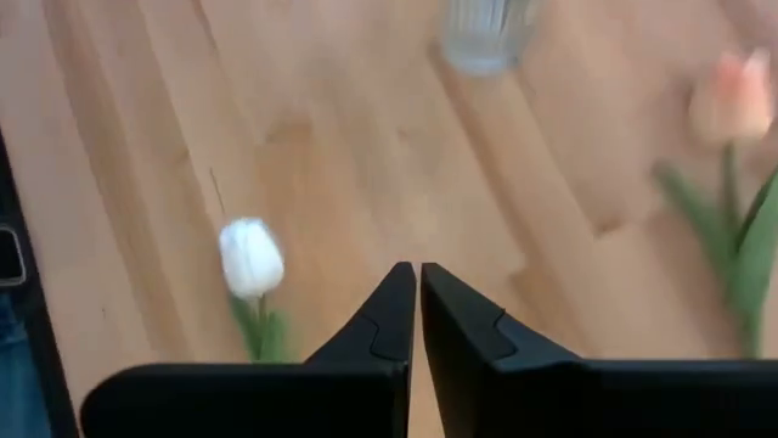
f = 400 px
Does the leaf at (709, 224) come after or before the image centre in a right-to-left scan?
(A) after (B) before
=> B
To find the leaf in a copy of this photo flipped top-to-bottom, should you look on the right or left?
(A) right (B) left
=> A
